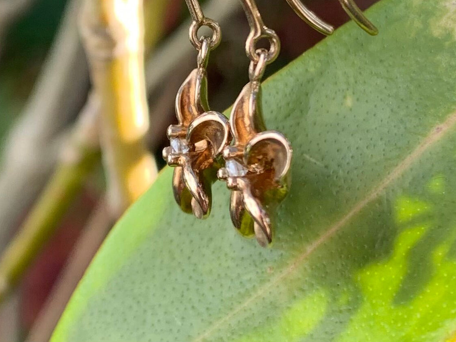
distance camera to the flower-shaped gold pendant located at (255, 166): 65 millimeters
the gold earring located at (191, 94) distance from lens: 70 millimeters
the spot at pixel (329, 182) camera distance: 70 millimeters
